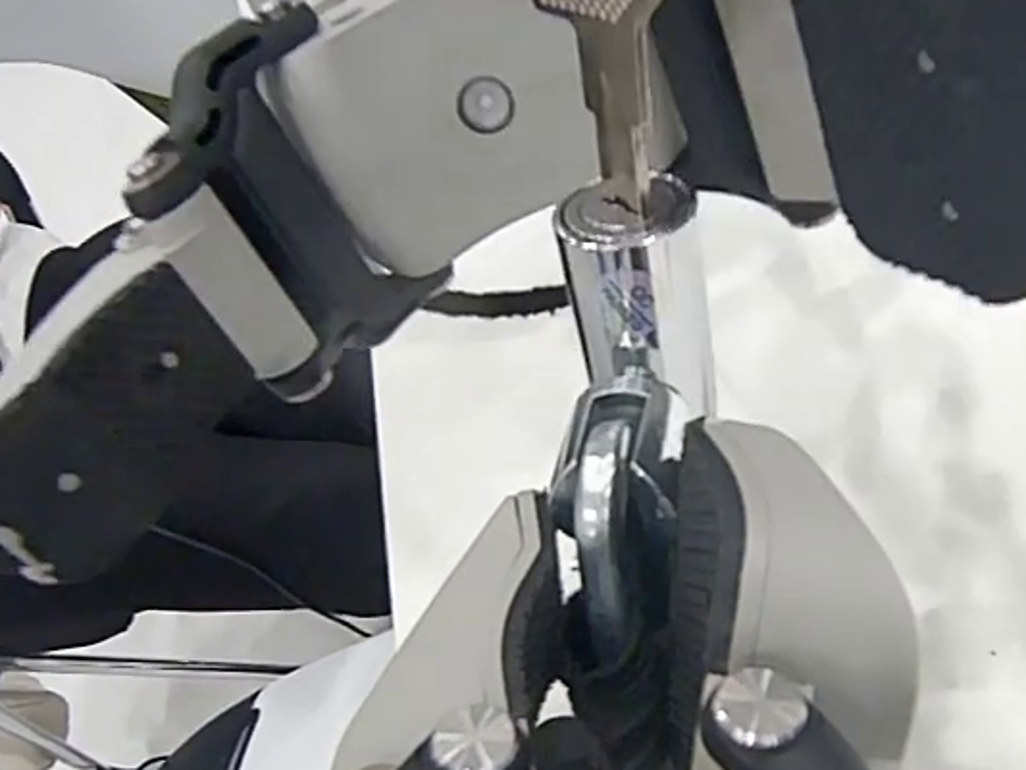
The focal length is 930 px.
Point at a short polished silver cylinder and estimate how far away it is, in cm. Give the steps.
Location: (634, 260)
Edges: (573, 309), (707, 293)
Apparent size = sqrt((707 - 573)^2 + (309 - 293)^2) = 135 px
True size ≈ 1.8 cm
Distance from the camera = focal length * true size / apparent size = 930 * 1.8 / 135 = 12.4 cm
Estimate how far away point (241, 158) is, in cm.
12.8
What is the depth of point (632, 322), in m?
0.12
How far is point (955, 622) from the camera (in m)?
0.27
